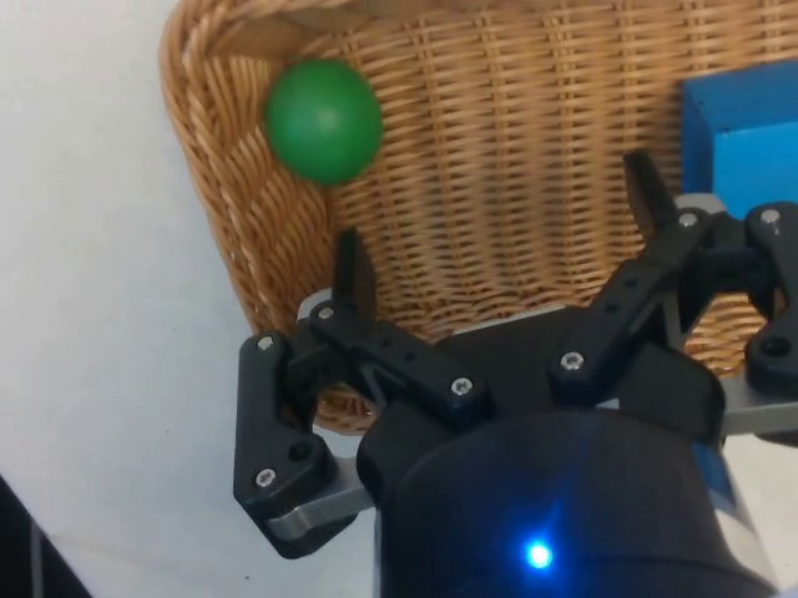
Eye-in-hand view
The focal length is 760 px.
Width of the green ball please. [inches] Answer in JSON.
Answer:
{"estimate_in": 1.7}
Please compute the straight-line distance between the brown wicker basket seen at (x=489, y=211) and the blue cube seen at (x=738, y=112). [inches] Answer in JSON.
Answer:
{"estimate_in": 4.1}
Between the green ball and the brown wicker basket, what's closest to the camera? Answer in JSON.
Answer:
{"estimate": "green ball"}
